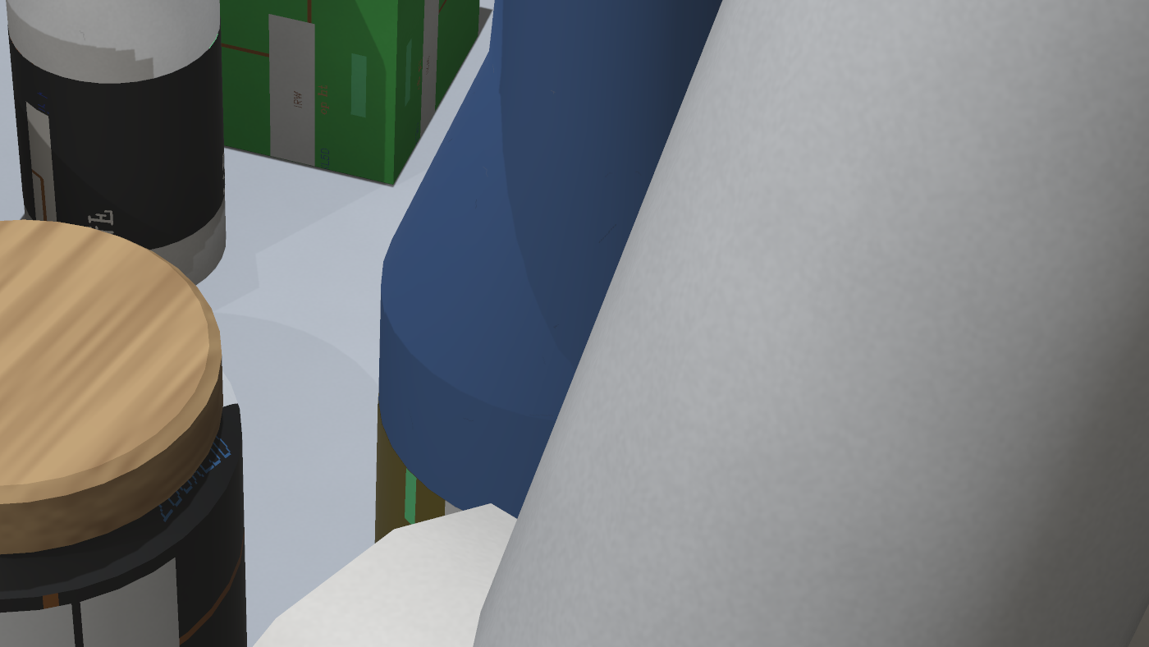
Does pixel x=1115, y=199 or pixel x=29, y=424 sit farther from the camera?
=> pixel x=29, y=424
What's the depth to pixel x=425, y=493, in centimeters?
=> about 40.0 cm
I need the depth offset of pixel x=205, y=2 relative to pixel x=606, y=433, please. [centimeters]
=> about 32.7 cm
Depth estimate for pixel x=947, y=48, please. [centimeters]
=> about 21.2 cm
Guess how far pixel x=806, y=4 is from the lens. [centimeters]
=> about 22.1 cm
